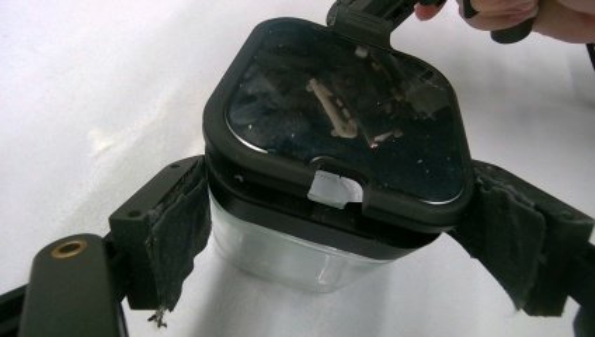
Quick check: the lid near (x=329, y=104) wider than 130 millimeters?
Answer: nope
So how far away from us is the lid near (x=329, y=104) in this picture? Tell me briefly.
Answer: Seen from the camera, the lid near (x=329, y=104) lies at a depth of 8.4 centimeters.
